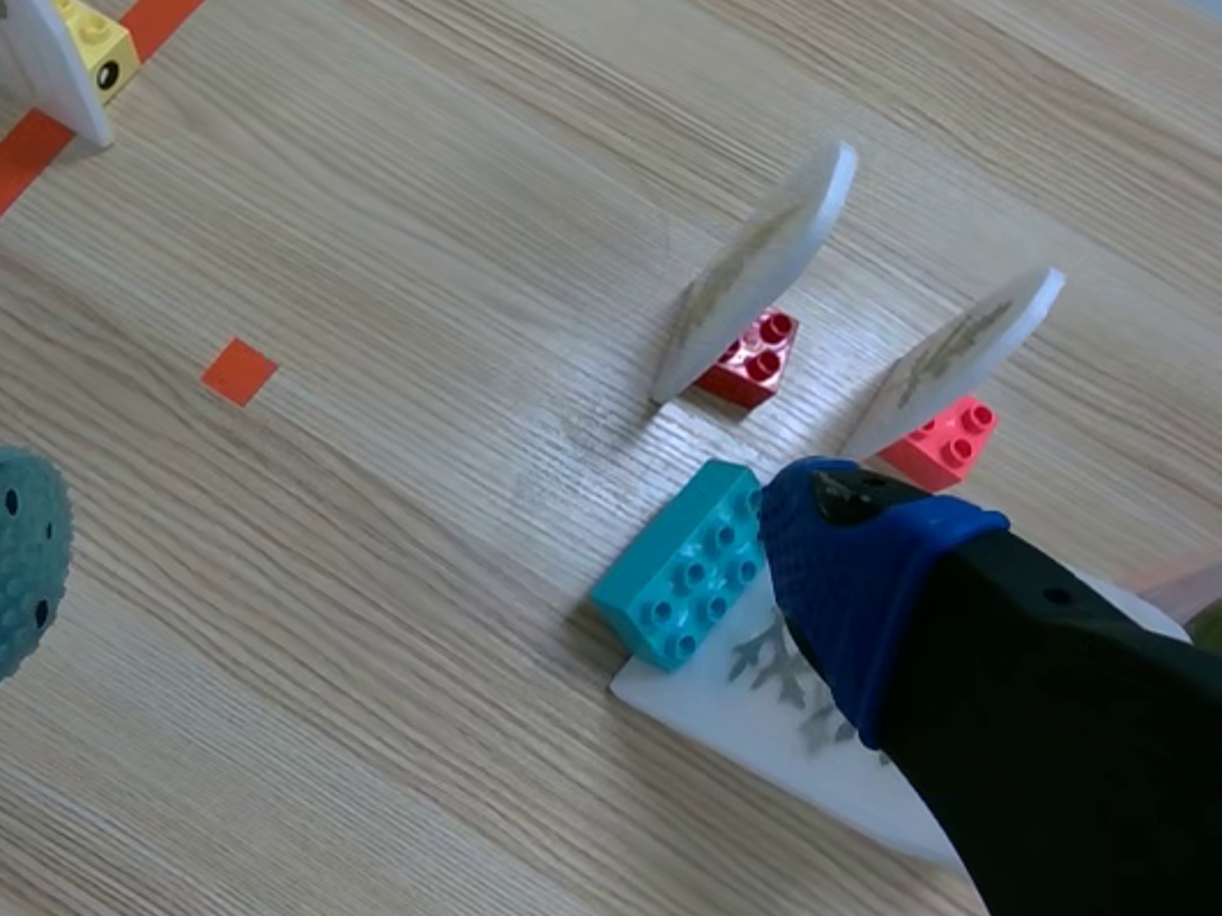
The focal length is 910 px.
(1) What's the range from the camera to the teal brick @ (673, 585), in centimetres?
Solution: 28.3 centimetres
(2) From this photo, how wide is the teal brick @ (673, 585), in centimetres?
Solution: 3.7 centimetres
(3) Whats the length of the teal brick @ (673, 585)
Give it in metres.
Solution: 0.067 metres
